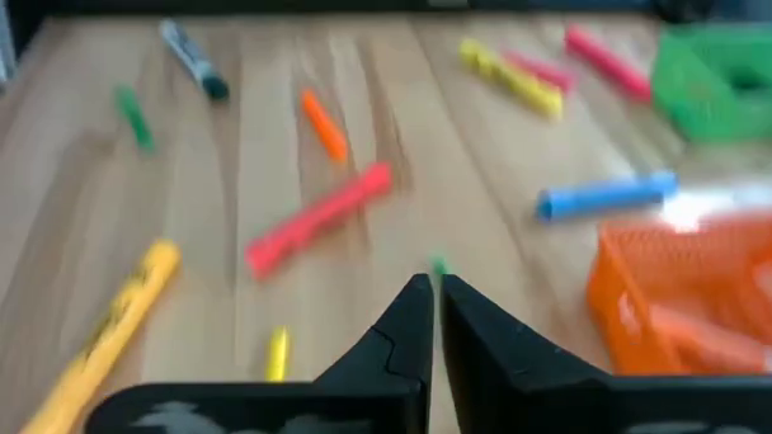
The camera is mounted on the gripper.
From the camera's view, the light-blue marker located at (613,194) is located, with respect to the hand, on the right.
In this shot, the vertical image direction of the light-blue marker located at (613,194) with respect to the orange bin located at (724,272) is up.
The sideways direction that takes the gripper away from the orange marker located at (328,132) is right.
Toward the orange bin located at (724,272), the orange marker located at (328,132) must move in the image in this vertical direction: down.
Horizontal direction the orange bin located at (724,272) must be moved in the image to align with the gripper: left.
